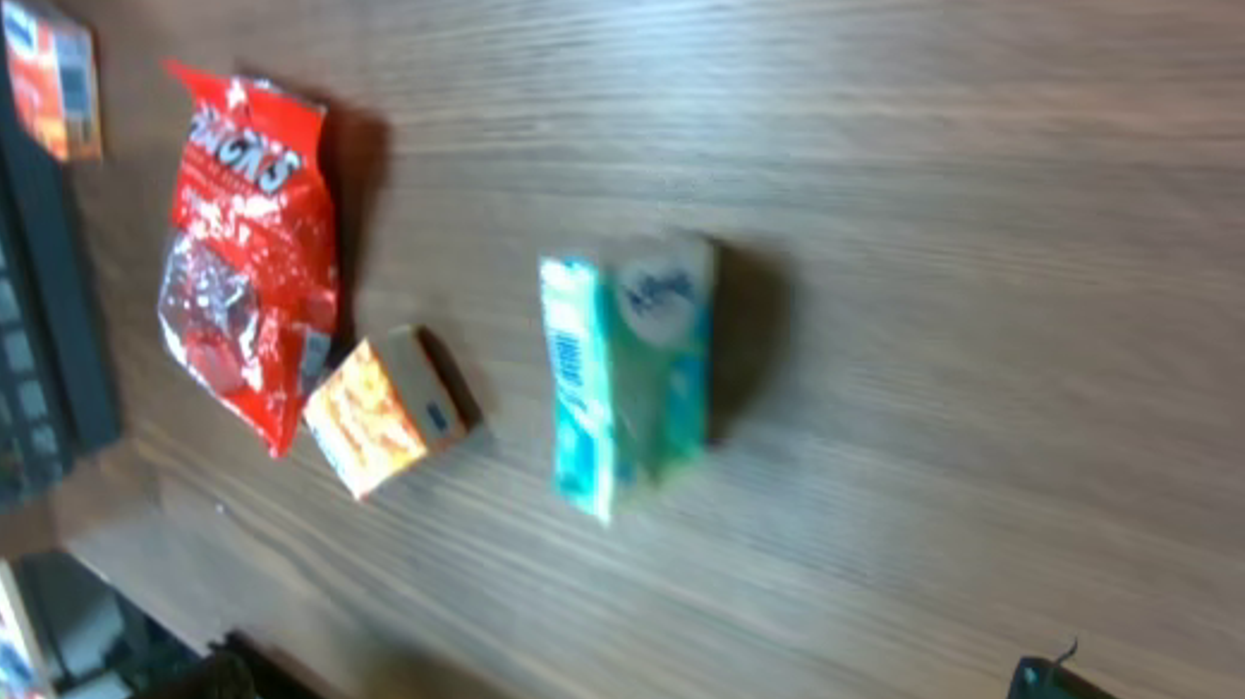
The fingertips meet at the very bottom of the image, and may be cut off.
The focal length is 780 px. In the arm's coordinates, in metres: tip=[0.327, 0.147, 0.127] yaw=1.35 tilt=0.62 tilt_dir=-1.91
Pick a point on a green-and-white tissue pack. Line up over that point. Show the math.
Green-and-white tissue pack: at (628, 293)
Going straight down, the gripper lands at: (947, 388)
Offset right in the picture: about -0.074 m
Offset up in the picture: about 0.022 m
Picture right, in the arm's axes = (cos(yaw), sin(yaw)) = (cos(1.35), sin(1.35)) = (0.219, 0.976)
Picture up, in the arm's axes = (-sin(yaw), cos(yaw)) = (-0.976, 0.219)
Move = offset right * picture right + offset up * picture up = -0.074 * (0.219, 0.976) + 0.022 * (-0.976, 0.219) = (-0.038, -0.067) m
New position = tip + move = (0.327, 0.147) + (-0.038, -0.067) = (0.289, 0.080) m
Length of the move = sqrt((-0.038)^2 + (-0.067)^2) = 0.077 m
Lined up before the move (within 0.02 m)? 0.077 >= 0.02, so no
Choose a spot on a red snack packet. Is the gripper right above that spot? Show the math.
Red snack packet: at (250, 269)
Going straight down, the gripper lands at: (947, 388)
Offset right in the picture: about -0.282 m
Offset up in the picture: about 0.004 m
Picture right, in the arm's axes = (cos(yaw), sin(yaw)) = (cos(1.35), sin(1.35)) = (0.219, 0.976)
Picture up, in the arm's axes = (-sin(yaw), cos(yaw)) = (-0.976, 0.219)
Move = offset right * picture right + offset up * picture up = -0.282 * (0.219, 0.976) + 0.004 * (-0.976, 0.219) = (-0.066, -0.274) m
New position = tip + move = (0.327, 0.147) + (-0.066, -0.274) = (0.261, -0.127) m
Length of the move = sqrt((-0.066)^2 + (-0.274)^2) = 0.282 m
Lined up (within 0.02 m)? 0.282 >= 0.02, so no
